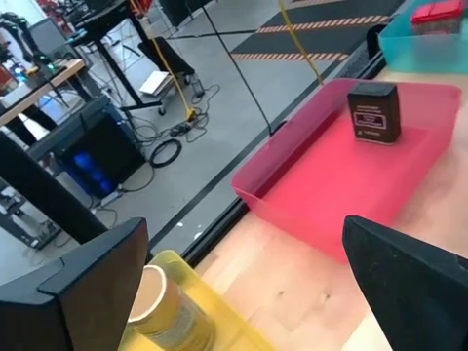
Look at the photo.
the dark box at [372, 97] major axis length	8.4 centimeters
